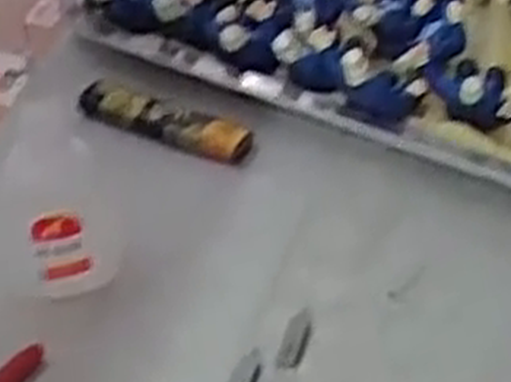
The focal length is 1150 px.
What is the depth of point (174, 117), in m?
0.51
